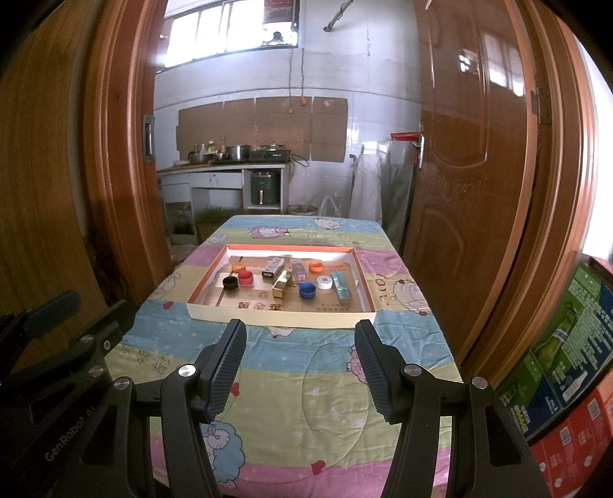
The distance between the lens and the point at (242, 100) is 190 cm.
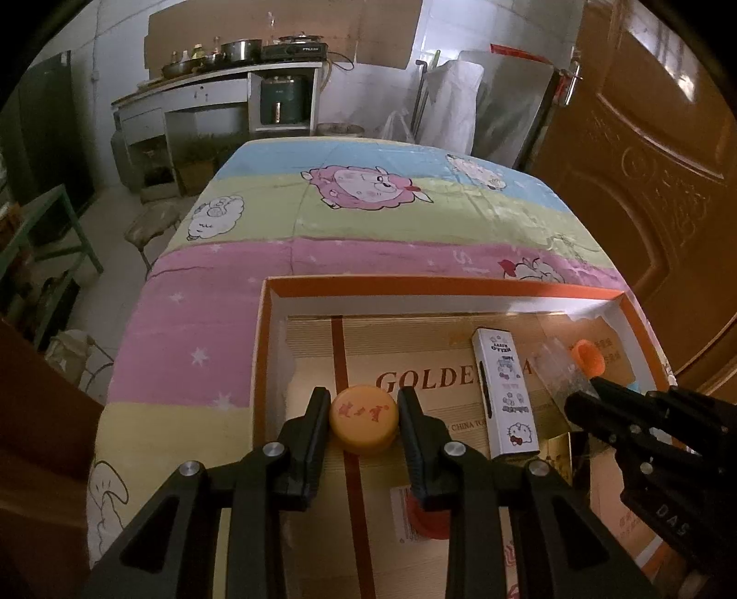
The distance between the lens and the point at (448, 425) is 13 cm.
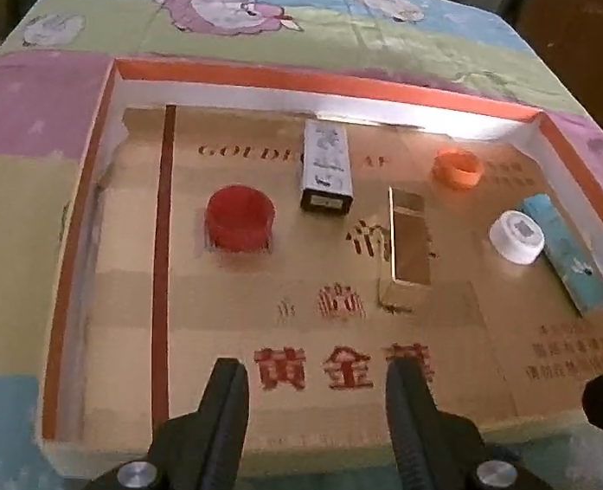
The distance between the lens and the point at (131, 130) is 29 cm.
